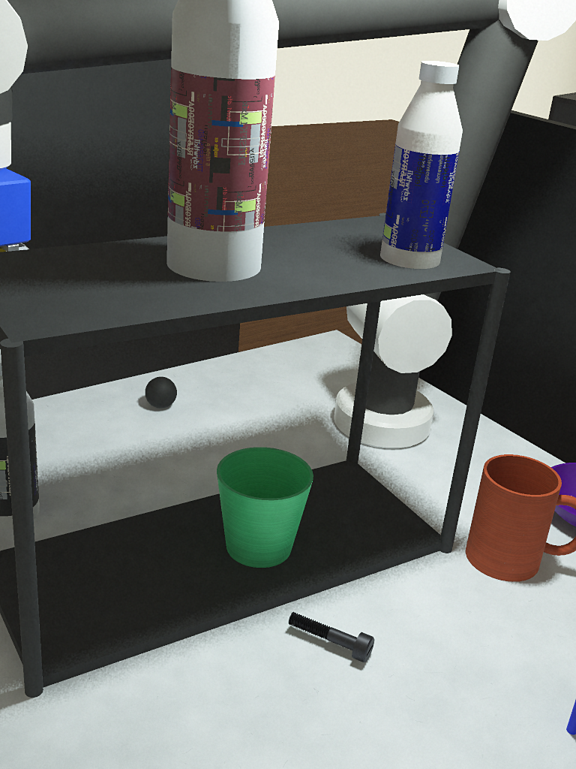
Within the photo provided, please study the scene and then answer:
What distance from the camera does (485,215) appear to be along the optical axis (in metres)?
1.323

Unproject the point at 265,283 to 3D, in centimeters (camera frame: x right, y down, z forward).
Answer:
(-1.7, -7.9, 68.5)

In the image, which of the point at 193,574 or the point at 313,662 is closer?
the point at 313,662

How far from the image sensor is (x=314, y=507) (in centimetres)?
92.4

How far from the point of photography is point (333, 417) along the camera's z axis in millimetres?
1125

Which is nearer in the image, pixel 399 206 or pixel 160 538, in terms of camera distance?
pixel 399 206

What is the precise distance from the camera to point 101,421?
106.6 cm

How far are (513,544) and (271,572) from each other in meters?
0.232

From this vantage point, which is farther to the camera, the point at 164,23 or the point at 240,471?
the point at 240,471

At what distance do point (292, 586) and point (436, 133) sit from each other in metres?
0.416

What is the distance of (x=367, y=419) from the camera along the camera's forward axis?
1.055 m

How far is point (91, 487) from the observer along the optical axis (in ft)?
3.087

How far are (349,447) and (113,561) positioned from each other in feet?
1.024

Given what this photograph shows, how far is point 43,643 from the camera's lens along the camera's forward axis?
720mm

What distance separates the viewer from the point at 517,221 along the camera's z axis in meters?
1.278

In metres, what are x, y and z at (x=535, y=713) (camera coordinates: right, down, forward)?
(0.201, 0.266, 0.713)

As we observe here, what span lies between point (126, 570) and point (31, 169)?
0.698m
